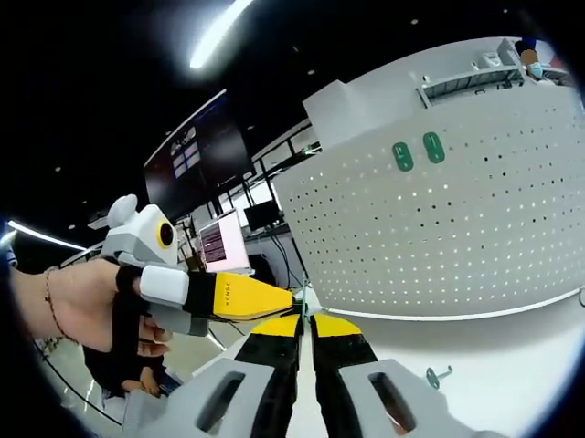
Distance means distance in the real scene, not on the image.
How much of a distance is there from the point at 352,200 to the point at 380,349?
0.941ft

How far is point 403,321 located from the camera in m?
0.329

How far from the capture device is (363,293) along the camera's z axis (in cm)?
38.4

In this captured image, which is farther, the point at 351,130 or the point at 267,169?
the point at 267,169

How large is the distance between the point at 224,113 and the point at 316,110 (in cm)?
268.4

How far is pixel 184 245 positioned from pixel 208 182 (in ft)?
14.007

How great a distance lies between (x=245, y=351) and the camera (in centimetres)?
6.2

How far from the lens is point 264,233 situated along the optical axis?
280.6 centimetres

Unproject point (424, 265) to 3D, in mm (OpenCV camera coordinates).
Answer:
(205, 71, 278)

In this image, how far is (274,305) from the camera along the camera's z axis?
0.353 feet

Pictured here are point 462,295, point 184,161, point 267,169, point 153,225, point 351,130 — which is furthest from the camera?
point 267,169

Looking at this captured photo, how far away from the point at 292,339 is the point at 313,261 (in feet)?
1.244

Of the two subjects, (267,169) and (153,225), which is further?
(267,169)

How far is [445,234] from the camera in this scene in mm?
240

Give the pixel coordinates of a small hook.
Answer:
(434,375)

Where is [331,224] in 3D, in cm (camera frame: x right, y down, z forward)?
(5.4, 0.2, 38.1)

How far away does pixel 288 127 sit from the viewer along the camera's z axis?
369.9cm

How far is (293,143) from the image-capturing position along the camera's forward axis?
3939mm
